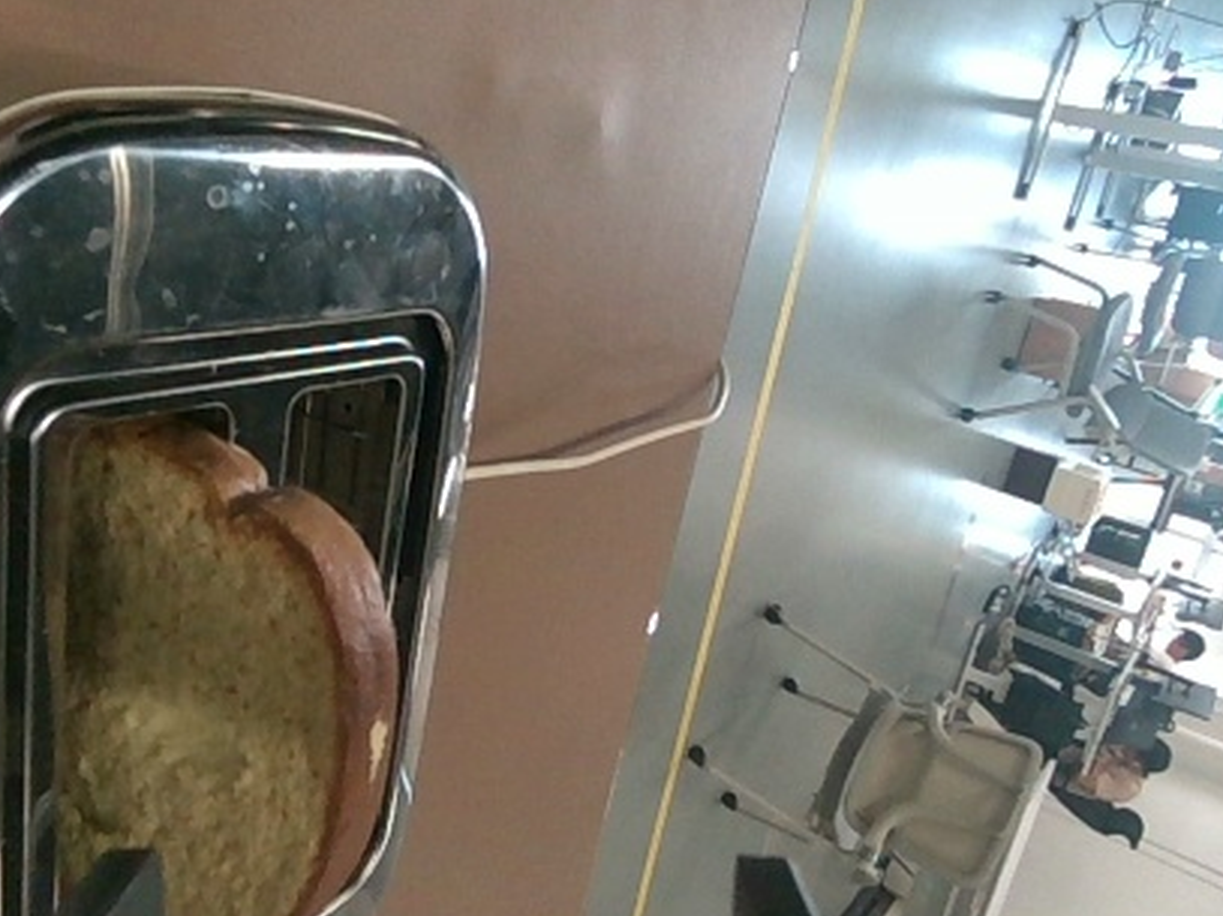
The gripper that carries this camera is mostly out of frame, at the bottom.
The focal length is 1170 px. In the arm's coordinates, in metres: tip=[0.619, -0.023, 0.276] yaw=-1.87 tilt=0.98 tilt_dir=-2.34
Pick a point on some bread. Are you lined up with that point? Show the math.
Bread: at (232, 686)
Spot straight below the gripper: (47, 647)
Gap right in the picture ≈ 0.020 m
Gap up in the picture ≈ -0.011 m
Picture right, in the arm's axes = (cos(yaw), sin(yaw)) = (cos(-1.87), sin(-1.87)) = (-0.295, -0.956)
Picture up, in the arm's axes = (-sin(yaw), cos(yaw)) = (0.956, -0.295)
Move = gap right × picture right + gap up × picture up = 0.020 × (-0.295, -0.956) + (-0.011) × (0.956, -0.295) = (-0.016, -0.016) m
New position = tip + move = (0.619, -0.023) + (-0.016, -0.016) = (0.603, -0.039) m
Length of the move = √((-0.016)² + (-0.016)²) = 0.023 m
Lined up (within 0.02 m)? 0.023 ≥ 0.02, so no
